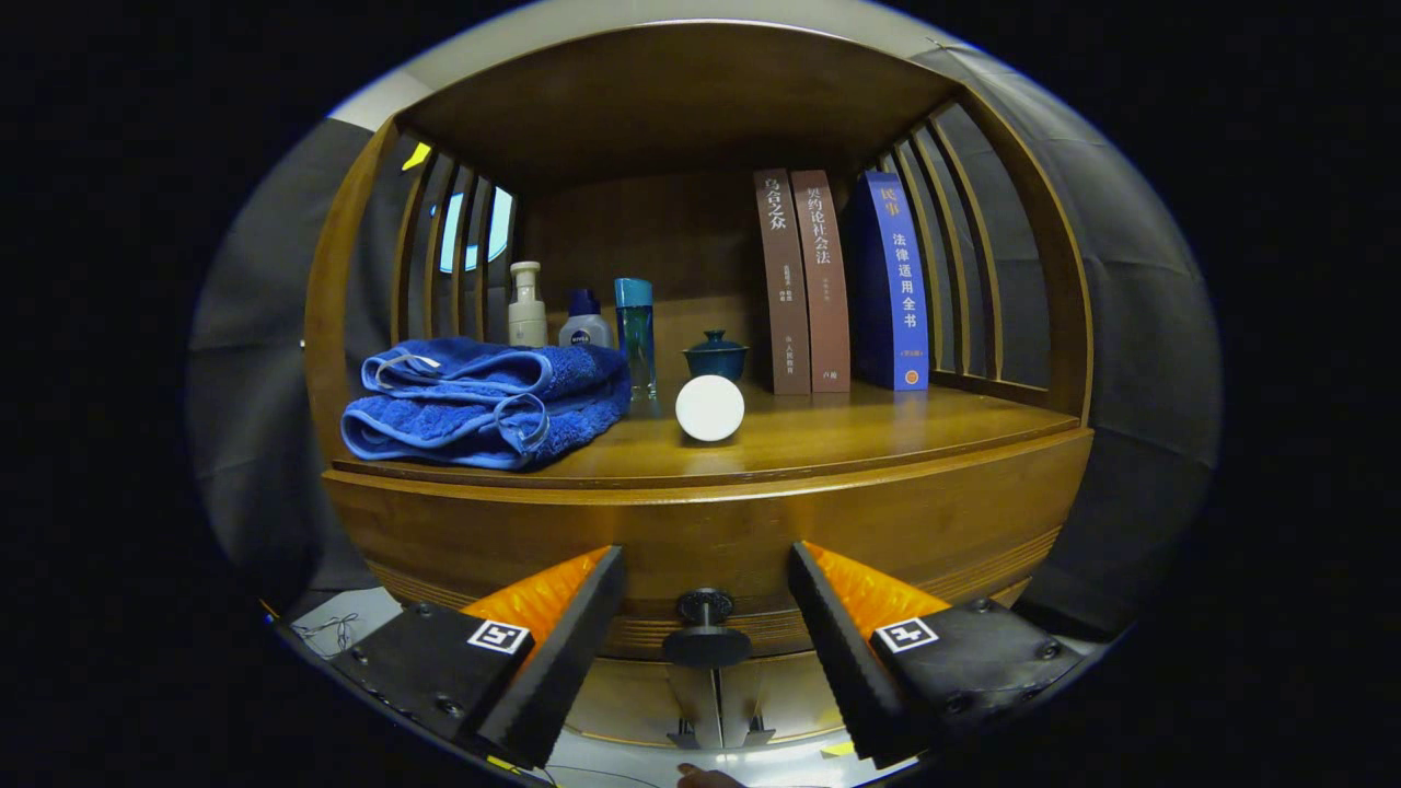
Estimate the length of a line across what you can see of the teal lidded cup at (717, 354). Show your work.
Real size ~ 6.4 cm
Endpoints: (684, 352), (745, 357)
Apparent size = sqrt((745 - 684)**2 + (357 - 352)**2) = 61 px
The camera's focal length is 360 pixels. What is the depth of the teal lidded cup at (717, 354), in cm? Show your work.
Distance from the camera = focal length * real size / apparent size = 360 * 6.4 / 61 = 37.8 cm
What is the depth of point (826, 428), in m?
0.20
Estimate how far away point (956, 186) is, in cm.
21.2
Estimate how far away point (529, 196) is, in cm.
41.2
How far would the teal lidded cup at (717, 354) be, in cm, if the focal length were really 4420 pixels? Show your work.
Distance from the camera = focal length * real size / apparent size = 4420 * 6.4 / 61 = 463.7 cm
